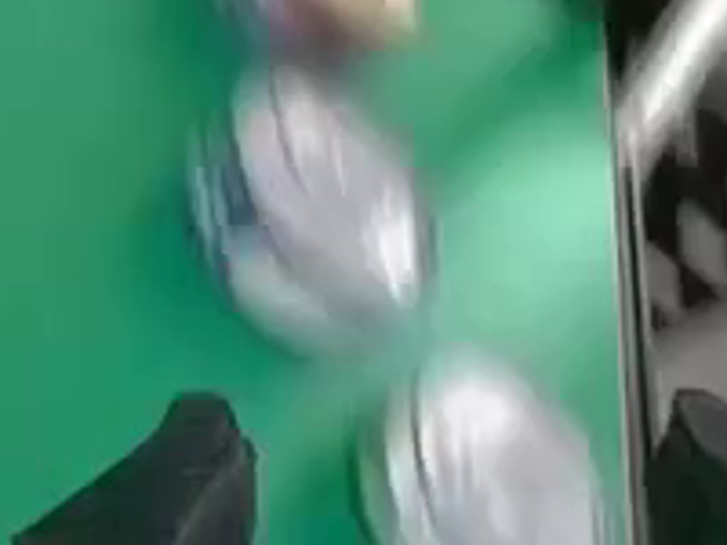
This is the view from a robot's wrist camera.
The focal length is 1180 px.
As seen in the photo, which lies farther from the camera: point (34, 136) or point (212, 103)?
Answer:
Point (212, 103).
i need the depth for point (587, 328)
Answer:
518 millimeters.
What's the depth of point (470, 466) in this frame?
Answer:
363 millimeters.
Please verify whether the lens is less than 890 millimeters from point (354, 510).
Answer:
Yep.
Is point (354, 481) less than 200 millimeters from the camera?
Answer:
Nope.
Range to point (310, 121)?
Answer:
393 millimeters.
